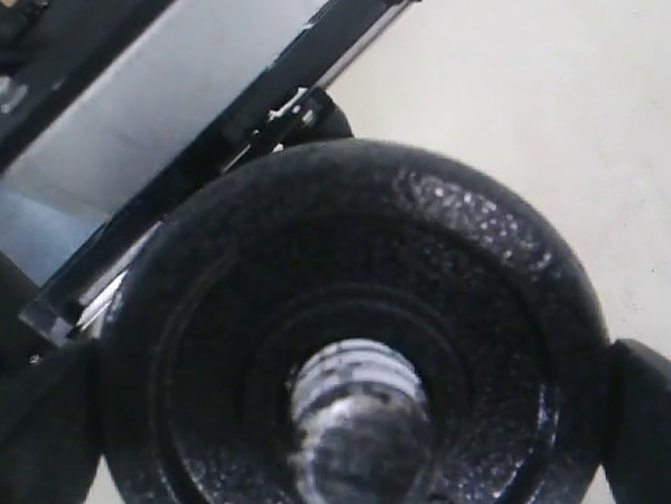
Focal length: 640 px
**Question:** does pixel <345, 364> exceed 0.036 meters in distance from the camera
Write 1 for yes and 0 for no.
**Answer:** 1

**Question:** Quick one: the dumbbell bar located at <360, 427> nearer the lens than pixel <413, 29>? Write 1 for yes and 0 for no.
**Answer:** 1

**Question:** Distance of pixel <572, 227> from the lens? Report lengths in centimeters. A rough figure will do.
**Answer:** 46 centimeters

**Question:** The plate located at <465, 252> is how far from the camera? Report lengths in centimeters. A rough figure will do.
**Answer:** 9 centimeters

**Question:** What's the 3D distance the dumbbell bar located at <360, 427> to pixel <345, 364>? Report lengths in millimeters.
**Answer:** 11 millimeters

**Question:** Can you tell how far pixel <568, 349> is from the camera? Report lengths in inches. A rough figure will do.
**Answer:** 4 inches

